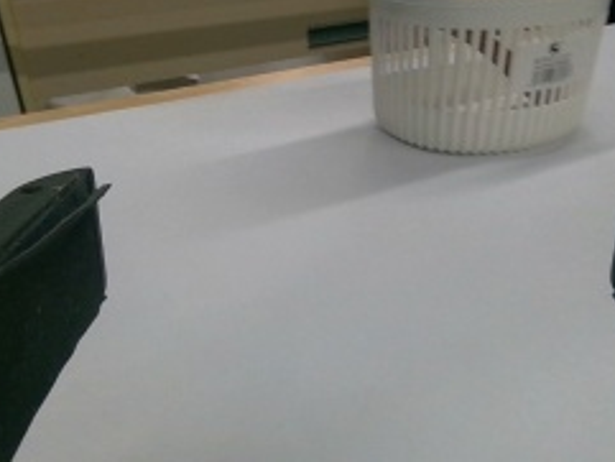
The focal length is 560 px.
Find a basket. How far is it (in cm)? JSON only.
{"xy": [481, 59], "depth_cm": 32.3}
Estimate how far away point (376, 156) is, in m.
0.36
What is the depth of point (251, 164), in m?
0.36
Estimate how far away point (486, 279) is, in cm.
24.2
